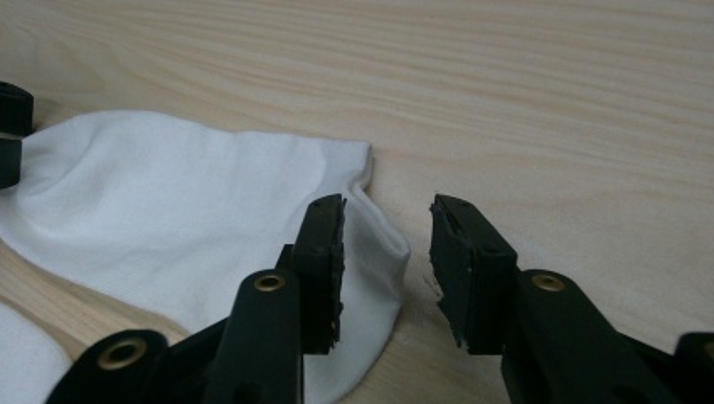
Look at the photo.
Query: Along the viewing direction, how far away is the surface at (687, 145)?
A. 45.6 cm
B. 24.0 cm
C. 12.6 cm
Result: C
Query: Tell me the distance between the camera and the surface at (608, 31).
A. 57.5 cm
B. 15.6 cm
C. 30.0 cm
D. 8.2 cm
Result: B
Query: Is the surface at (511, 47) or is the surface at (650, 150) the farther one from the camera?
A. the surface at (650, 150)
B. the surface at (511, 47)
Result: B
